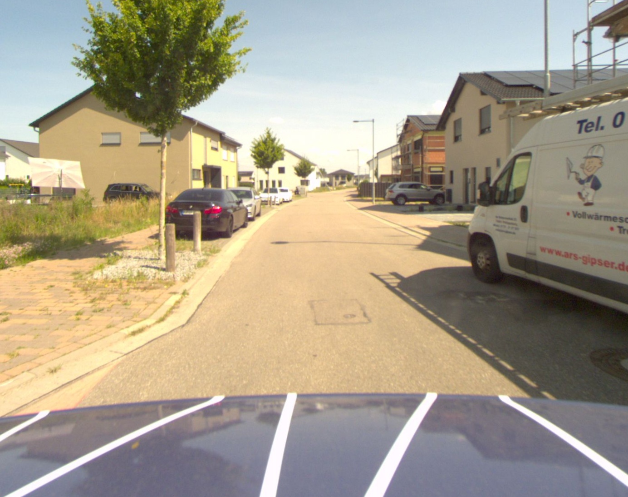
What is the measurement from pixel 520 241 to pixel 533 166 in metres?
0.98

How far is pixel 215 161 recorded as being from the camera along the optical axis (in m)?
35.1

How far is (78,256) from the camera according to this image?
9218mm

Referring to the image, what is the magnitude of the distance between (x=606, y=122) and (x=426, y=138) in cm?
3090

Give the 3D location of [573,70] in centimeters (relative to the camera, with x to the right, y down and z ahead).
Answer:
(788, -544, 1241)

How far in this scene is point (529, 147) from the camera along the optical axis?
5.34 metres

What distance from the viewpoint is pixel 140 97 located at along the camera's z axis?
7.04 meters

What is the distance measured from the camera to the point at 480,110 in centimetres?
2163

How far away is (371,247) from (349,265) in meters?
2.38

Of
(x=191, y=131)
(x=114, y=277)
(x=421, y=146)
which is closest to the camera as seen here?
(x=114, y=277)

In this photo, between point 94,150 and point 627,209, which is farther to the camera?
point 94,150

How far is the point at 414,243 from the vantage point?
458 inches

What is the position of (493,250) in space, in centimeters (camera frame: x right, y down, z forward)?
(256, 0, 620)

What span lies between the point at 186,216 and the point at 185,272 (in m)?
3.73

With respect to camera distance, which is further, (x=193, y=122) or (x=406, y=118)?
(x=406, y=118)

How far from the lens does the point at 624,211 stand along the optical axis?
400cm

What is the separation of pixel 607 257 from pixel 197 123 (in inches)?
1160

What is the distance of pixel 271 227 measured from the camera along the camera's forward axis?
1643cm

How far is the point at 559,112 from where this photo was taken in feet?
15.9

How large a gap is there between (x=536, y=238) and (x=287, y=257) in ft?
17.9

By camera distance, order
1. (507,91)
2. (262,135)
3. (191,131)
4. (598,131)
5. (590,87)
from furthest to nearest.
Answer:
1. (262,135)
2. (191,131)
3. (507,91)
4. (590,87)
5. (598,131)

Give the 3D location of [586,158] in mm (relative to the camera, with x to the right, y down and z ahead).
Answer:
(2844, -962, 4417)

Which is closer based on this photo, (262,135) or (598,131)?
(598,131)
